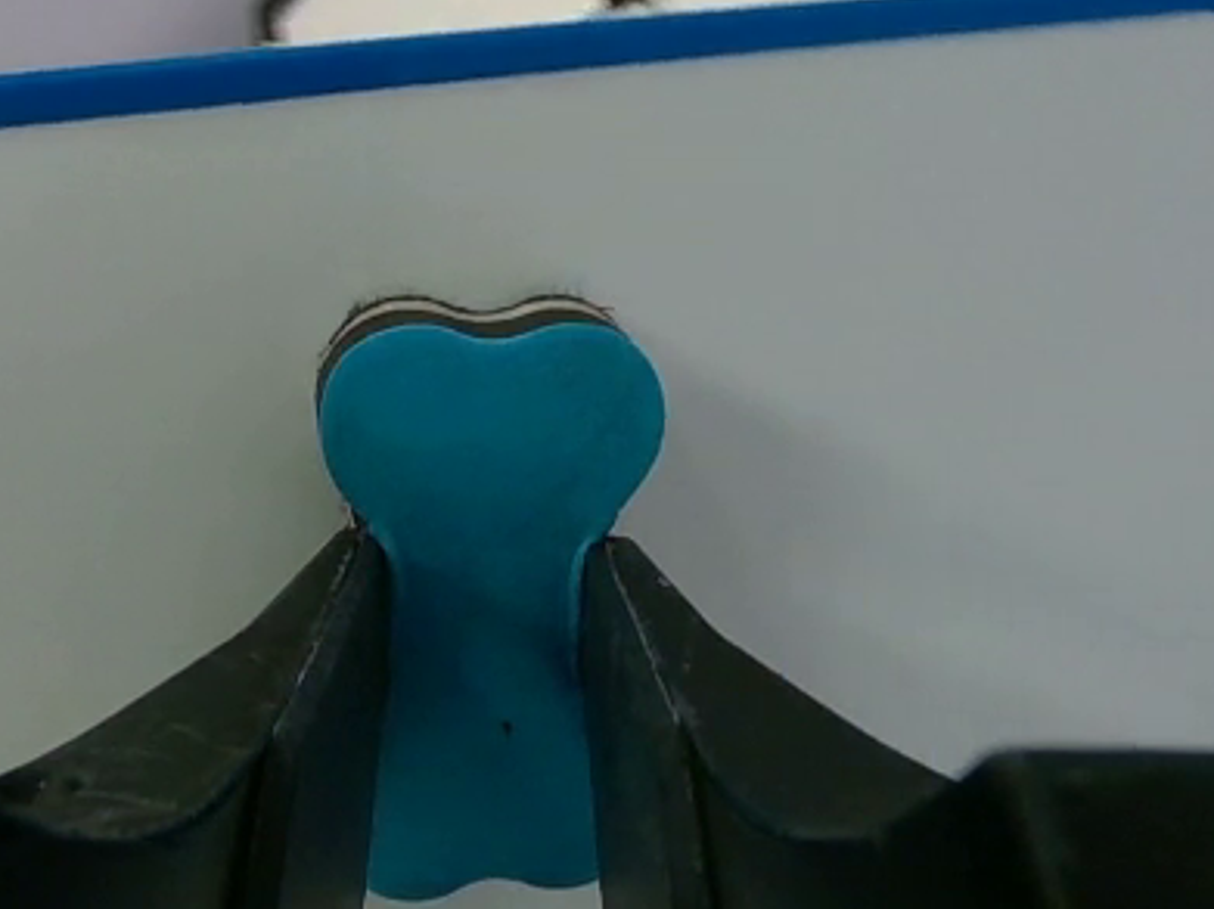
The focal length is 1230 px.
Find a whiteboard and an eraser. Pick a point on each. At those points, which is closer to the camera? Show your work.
Whiteboard: at (895, 364), depth ≈ 15.6 cm
Eraser: at (492, 457), depth ≈ 13.4 cm
Compare the depths: 13.4 < 15.6
Closer to the camera: eraser
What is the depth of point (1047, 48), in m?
0.154
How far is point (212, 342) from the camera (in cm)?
15.5
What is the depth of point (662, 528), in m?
0.162
